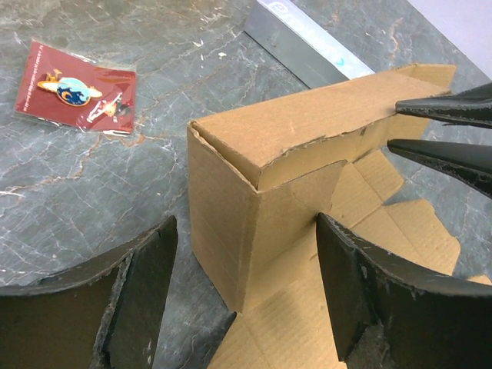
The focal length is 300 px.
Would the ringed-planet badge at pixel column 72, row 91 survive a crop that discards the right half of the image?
yes

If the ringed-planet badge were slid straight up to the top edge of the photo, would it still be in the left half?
yes

